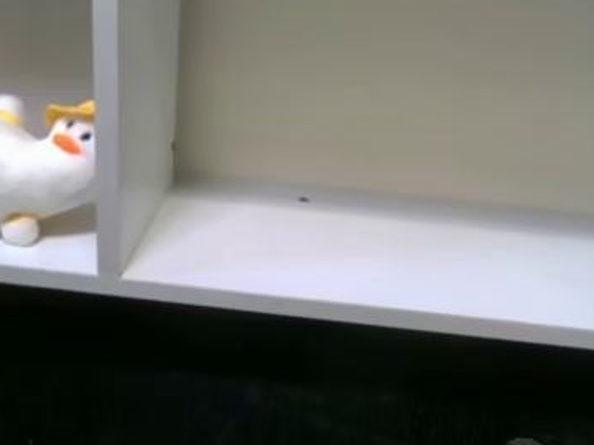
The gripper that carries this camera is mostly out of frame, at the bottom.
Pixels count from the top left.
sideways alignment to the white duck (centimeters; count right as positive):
-14.5
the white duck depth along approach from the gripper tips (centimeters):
21.2
